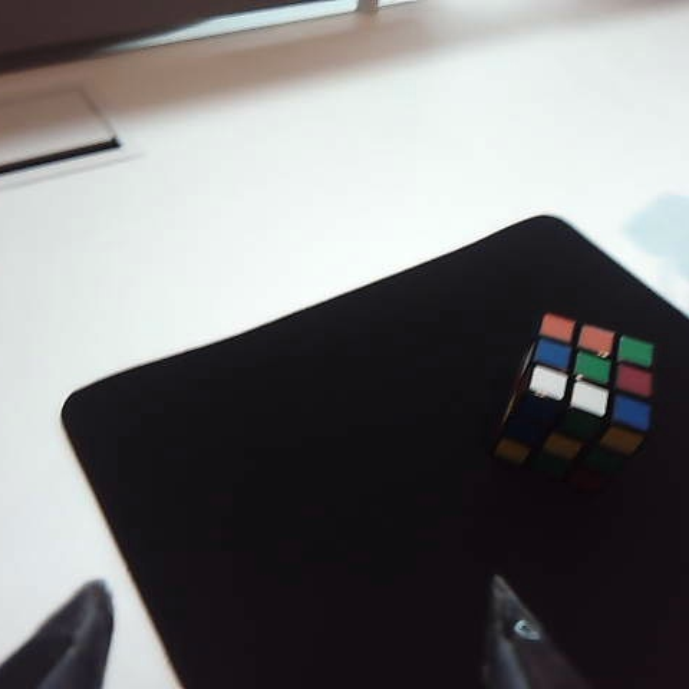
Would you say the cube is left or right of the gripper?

right

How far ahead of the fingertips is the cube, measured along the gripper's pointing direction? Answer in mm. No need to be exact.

181

